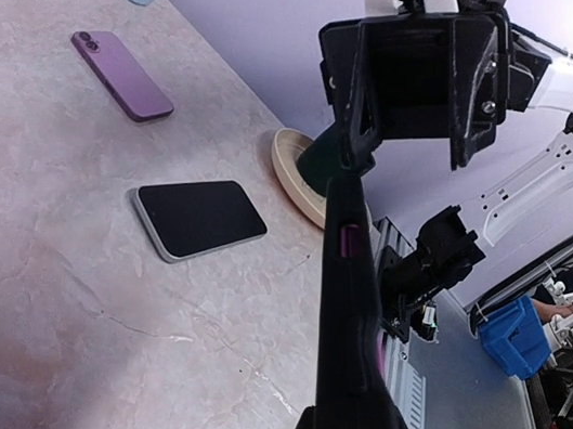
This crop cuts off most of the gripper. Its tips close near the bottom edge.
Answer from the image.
How far left/right, up/down and in/out from the fingertips is the purple phone? Answer: Left 265 mm, up 116 mm, forward 329 mm
